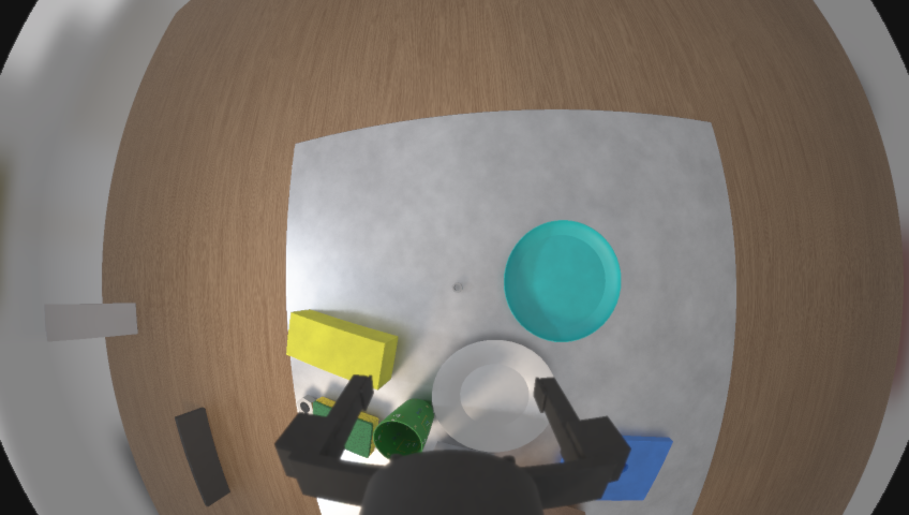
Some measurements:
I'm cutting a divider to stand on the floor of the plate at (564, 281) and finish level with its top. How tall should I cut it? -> ~17 millimetres
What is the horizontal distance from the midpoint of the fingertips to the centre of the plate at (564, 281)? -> ~119 millimetres
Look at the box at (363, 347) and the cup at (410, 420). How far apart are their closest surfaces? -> ~35 millimetres
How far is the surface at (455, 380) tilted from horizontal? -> ~23°
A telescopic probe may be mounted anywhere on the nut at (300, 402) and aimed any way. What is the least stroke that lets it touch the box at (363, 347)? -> ~83 millimetres
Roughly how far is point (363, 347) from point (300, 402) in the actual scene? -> ~195 millimetres
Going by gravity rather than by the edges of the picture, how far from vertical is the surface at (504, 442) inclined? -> ~70°
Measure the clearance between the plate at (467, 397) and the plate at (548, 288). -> ~19 millimetres
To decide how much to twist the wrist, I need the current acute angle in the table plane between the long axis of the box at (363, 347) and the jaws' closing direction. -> ~11°
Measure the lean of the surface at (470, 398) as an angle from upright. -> ~90°
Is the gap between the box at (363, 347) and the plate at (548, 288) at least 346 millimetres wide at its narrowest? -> no
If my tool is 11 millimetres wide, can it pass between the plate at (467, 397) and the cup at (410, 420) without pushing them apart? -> no
